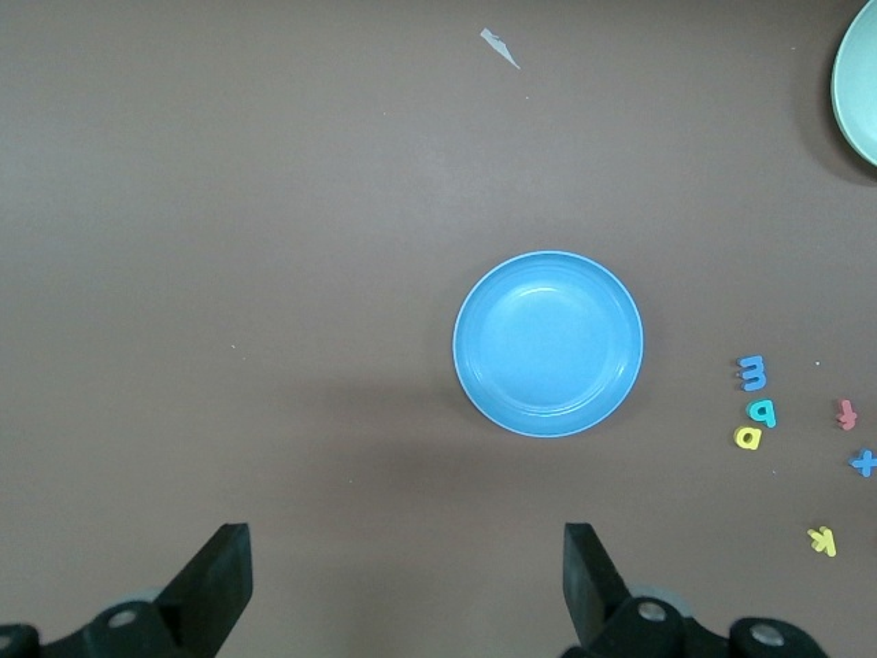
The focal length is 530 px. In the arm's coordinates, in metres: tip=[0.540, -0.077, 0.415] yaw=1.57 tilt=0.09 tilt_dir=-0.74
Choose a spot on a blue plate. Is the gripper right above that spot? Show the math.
Blue plate: pixel (550, 344)
Going straight down, the gripper lands at: (455, 336)
Error right in the image ≈ 0.101 m
Error up in the image ≈ -0.013 m
Image right, in the arm's axes = (cos(yaw), sin(yaw)) = (cos(1.57), sin(1.57)) = (0.001, 1.000)
Image up, in the arm's axes = (-sin(yaw), cos(yaw)) = (-1.000, 0.001)
Move = error right * image right + error up * image up = 0.101 * (0.001, 1.000) + (-0.013) * (-1.000, 0.001) = (0.013, 0.101) m
New position = tip + move = (0.540, -0.077) + (0.013, 0.101) = (0.553, 0.024) m
Length of the move = sqrt(0.013^2 + 0.101^2) = 0.102 m
Lined up (within 0.02 m)? 0.102 >= 0.02, so no
